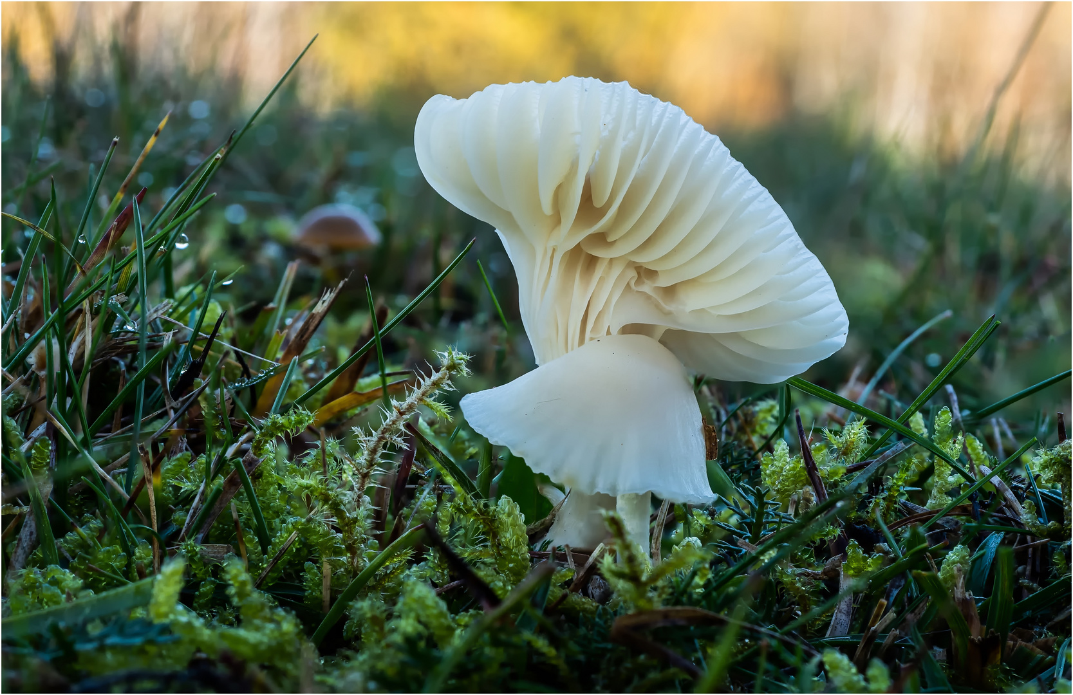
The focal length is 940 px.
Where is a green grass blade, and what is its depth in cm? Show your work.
Position in the image: (141, 342)
Edge pixels: (128, 492), (136, 199)
Apparent size = sqrt((136 - 128)**2 + (492 - 199)**2) = 293 px
True size ~ 2.9 cm
Distance = focal length * true size / apparent size = 940 * 2.9 / 293 = 9.3 cm
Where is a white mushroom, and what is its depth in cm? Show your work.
Position in the image: (624, 283)
Edge pixels: (553, 83), (701, 499)
Apparent size = sqrt((701 - 553)**2 + (499 - 83)**2) = 442 px
True size ~ 4.3 cm
Distance = focal length * true size / apparent size = 940 * 4.3 / 442 = 9.1 cm
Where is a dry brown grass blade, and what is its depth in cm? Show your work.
Position in the image: (296, 347)
Edge pixels: (254, 416), (344, 280)
Apparent size = sqrt((344 - 254)**2 + (416 - 280)**2) = 163 px
True size ~ 2.0 cm
Distance = focal length * true size / apparent size = 940 * 2.0 / 163 = 11.5 cm
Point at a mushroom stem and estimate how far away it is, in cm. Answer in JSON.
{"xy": [635, 517], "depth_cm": 9.6}
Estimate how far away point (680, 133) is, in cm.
8.7
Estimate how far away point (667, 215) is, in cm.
9.1
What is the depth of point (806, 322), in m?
0.094
